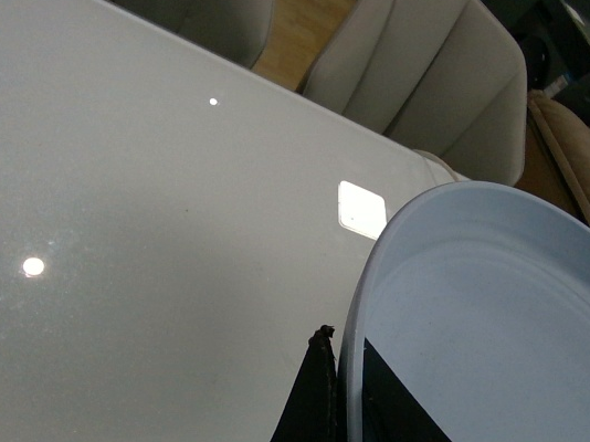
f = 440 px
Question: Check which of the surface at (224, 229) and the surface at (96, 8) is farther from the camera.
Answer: surface at (96, 8)

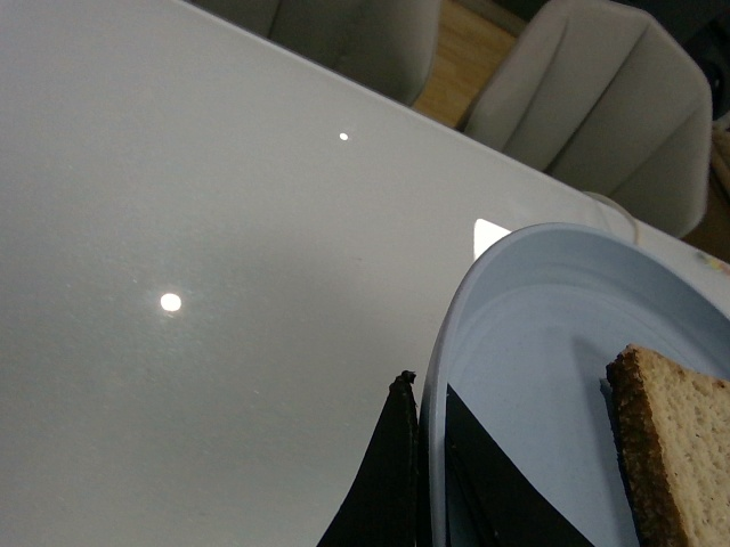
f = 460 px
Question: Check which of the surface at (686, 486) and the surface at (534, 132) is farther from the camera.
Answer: surface at (534, 132)

